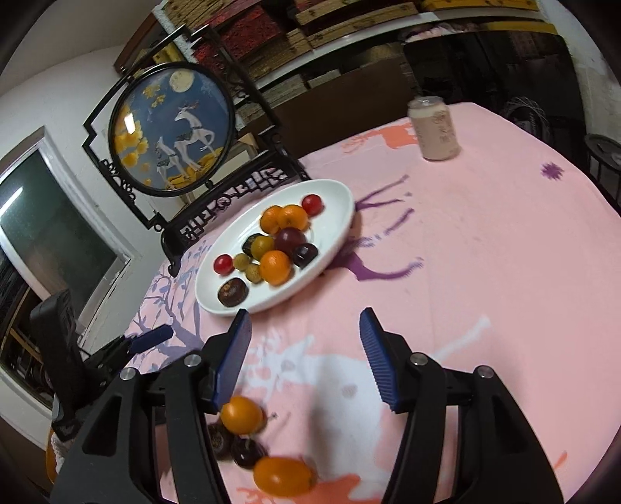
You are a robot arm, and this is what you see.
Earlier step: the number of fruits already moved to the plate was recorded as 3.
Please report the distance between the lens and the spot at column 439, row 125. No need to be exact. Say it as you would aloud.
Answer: two hundred fifty-nine millimetres
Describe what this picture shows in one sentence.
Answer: A black gripper reaches over a table with a pink patterned cloth, where small fruits sit on a white plate and near the gripper, with a can and a round decorative picture in a black frame further back.
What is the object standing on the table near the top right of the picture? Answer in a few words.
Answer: A pale drink can
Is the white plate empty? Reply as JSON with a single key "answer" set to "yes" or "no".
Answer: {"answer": "no"}
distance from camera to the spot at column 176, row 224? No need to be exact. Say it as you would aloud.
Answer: five hundred eighteen millimetres
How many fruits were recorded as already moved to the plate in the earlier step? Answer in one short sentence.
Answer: The earlier step recorded 3 fruits moved to the plate.
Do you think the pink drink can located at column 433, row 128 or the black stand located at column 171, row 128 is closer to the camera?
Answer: the pink drink can
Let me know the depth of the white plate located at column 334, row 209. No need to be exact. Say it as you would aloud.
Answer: three hundred nineteen millimetres
